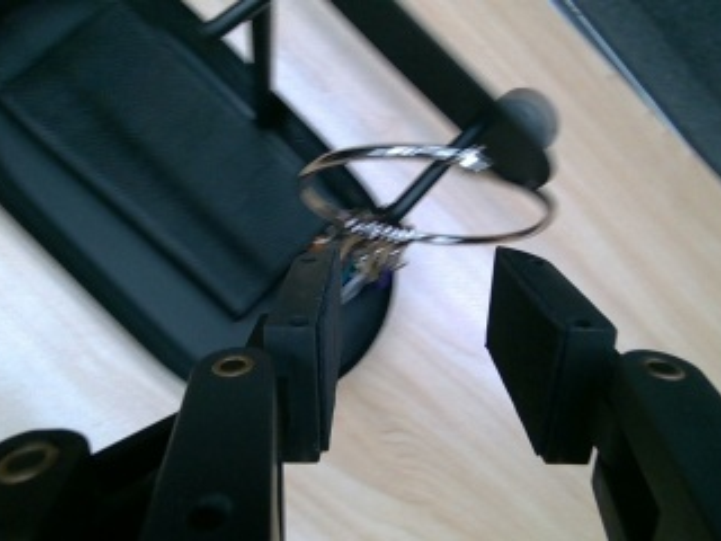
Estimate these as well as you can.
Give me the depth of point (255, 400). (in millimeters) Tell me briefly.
Close to 64 mm.

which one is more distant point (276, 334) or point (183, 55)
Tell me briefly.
Point (183, 55) is further away.

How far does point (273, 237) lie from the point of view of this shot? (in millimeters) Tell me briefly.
Depth: 312 mm.

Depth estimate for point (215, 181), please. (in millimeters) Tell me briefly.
Maybe 310 mm.

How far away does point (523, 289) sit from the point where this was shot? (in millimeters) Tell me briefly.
Approximately 88 mm.

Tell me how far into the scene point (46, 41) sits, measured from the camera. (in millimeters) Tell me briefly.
It's 303 mm away.

